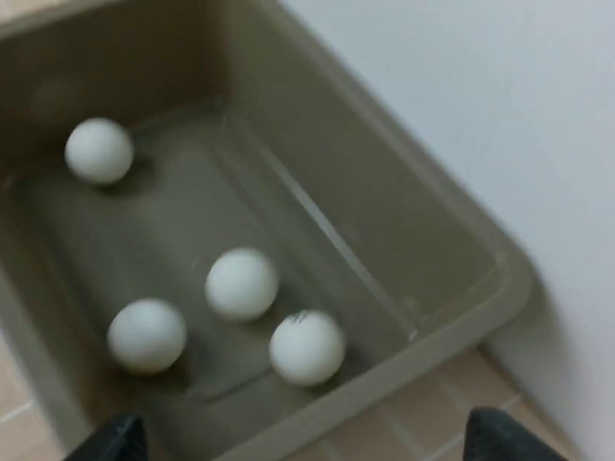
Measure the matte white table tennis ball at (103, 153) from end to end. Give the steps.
Real size: about 4.1 cm
Edges: (69, 136), (129, 167)
Size in the image = sqrt((129 - 69)^2 + (167 - 136)^2) = 68 px
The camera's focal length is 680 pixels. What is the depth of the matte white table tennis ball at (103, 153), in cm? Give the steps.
Distance = focal length * real size / size in the image = 680 * 4.1 / 68 = 41.0 cm
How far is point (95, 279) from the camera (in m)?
0.410
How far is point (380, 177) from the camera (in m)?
0.365
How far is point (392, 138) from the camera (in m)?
0.351
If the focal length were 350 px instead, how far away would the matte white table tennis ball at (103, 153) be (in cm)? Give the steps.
Distance = focal length * real size / size in the image = 350 * 4.1 / 68 = 21.1 cm
